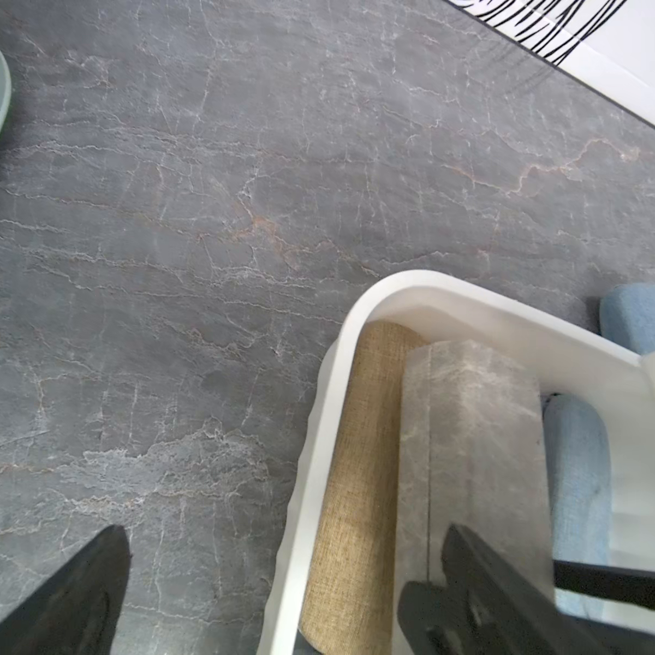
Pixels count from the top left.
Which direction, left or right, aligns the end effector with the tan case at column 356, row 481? Right.
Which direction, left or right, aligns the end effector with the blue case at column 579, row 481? Right.
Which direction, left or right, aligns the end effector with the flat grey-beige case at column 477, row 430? Right.
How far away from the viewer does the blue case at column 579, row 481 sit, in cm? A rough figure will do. 22 cm.
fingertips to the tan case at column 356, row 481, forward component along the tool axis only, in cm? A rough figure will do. 7 cm.
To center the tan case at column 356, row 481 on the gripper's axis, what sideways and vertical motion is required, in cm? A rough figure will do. Right by 3 cm / down by 6 cm.
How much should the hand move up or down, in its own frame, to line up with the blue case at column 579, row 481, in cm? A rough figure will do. Down by 9 cm.
